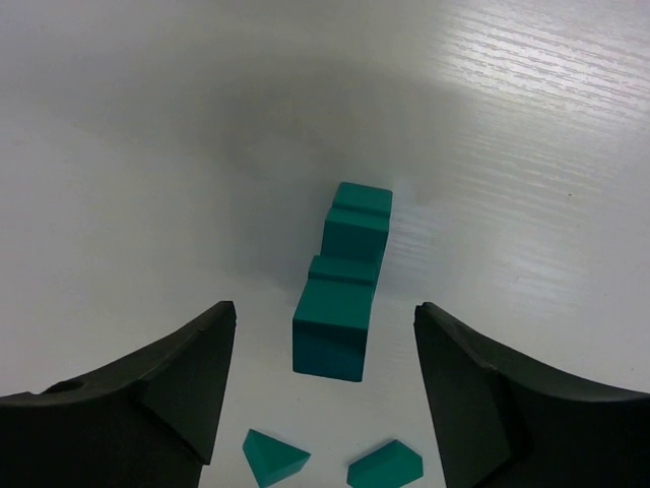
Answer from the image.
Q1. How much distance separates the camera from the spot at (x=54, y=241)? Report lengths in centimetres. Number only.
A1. 22.9

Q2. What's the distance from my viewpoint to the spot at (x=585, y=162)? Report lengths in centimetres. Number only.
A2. 16.3

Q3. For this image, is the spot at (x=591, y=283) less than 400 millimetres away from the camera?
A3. Yes

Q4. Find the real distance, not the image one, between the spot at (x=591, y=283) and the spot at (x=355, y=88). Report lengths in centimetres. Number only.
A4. 14.3

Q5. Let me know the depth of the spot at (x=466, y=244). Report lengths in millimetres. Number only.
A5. 190

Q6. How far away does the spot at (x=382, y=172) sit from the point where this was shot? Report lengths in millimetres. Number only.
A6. 179

